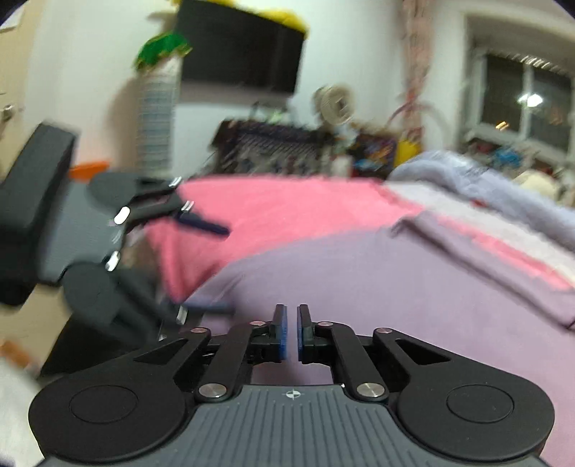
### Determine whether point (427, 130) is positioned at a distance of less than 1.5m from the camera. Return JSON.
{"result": false}

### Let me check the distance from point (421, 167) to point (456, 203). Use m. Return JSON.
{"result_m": 0.27}

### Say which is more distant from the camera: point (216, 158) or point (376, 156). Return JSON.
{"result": "point (376, 156)"}

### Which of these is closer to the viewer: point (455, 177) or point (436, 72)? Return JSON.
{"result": "point (455, 177)"}

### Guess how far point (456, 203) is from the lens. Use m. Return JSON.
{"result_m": 0.90}

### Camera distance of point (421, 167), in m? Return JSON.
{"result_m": 1.08}

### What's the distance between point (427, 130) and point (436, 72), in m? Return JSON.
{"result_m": 0.65}

